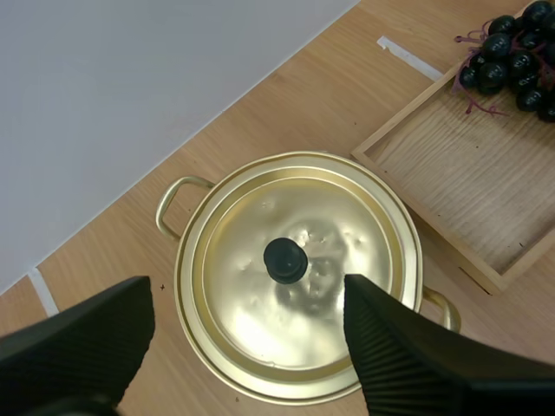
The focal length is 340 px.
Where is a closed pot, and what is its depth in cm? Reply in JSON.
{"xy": [347, 217], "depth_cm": 23.6}
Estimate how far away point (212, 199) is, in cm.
26.5
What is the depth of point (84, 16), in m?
0.23
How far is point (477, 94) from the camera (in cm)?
31.6
